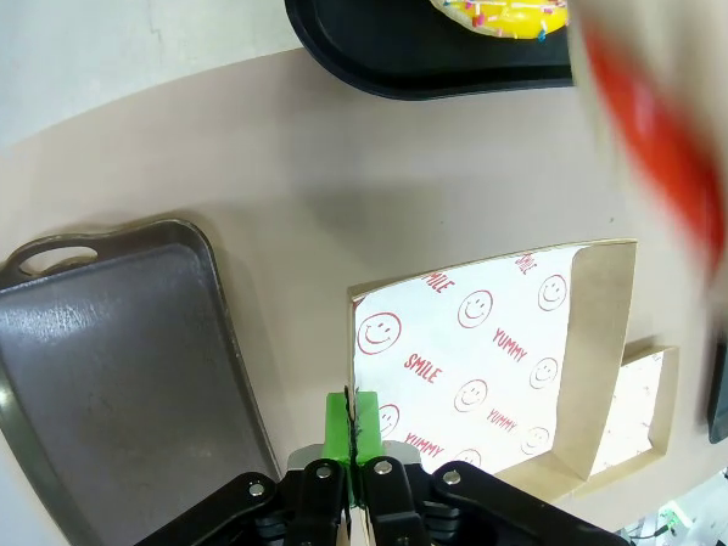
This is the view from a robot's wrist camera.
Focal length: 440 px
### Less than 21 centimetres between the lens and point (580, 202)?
no

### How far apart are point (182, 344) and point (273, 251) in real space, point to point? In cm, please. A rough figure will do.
roughly 11 centimetres

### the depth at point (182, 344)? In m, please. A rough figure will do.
Approximately 0.34 metres.

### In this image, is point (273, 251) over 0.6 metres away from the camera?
no

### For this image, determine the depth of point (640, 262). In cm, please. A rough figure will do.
Point (640, 262) sits about 37 centimetres away.

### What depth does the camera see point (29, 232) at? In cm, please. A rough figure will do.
It's about 30 centimetres away.

